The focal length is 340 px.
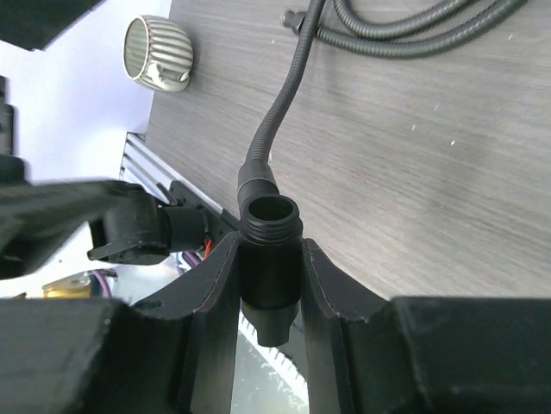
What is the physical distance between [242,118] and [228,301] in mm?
360

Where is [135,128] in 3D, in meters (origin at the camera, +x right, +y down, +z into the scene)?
(-0.276, -0.156, 0.665)

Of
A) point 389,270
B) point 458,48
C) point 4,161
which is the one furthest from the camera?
point 389,270

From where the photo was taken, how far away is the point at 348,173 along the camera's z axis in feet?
1.053

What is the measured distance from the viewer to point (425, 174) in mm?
271

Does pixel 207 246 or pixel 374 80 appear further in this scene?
pixel 207 246

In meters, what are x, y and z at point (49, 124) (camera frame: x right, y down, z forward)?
(-0.379, -0.138, 0.562)

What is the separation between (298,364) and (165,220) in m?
0.230

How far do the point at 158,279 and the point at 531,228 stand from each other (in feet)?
1.790

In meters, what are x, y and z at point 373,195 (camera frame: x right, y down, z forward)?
(0.088, -0.010, 0.303)

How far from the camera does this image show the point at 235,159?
0.438m

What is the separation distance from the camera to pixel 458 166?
0.254m

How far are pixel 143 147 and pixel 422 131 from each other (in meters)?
0.508

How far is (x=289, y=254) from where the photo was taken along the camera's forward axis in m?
0.120

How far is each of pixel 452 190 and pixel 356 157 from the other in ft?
0.294

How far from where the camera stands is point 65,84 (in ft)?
1.800

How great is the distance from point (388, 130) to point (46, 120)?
552 mm

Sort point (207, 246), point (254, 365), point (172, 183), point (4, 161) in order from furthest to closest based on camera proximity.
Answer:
point (172, 183)
point (207, 246)
point (254, 365)
point (4, 161)

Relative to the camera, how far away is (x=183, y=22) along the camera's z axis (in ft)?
1.699

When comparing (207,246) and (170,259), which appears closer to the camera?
(207,246)

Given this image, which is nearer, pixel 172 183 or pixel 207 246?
pixel 207 246

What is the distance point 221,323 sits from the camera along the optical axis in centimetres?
8.4

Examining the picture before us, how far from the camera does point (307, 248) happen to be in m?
0.125
